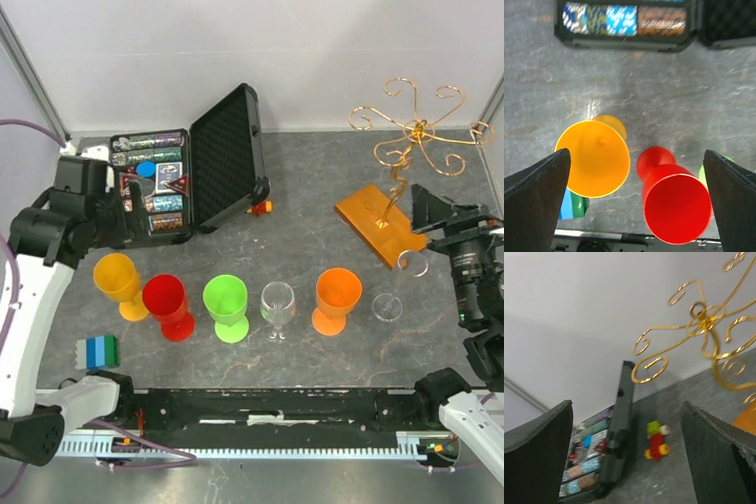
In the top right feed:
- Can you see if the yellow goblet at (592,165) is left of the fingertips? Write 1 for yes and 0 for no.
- 1
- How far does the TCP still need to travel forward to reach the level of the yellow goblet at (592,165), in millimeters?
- Roughly 50 mm
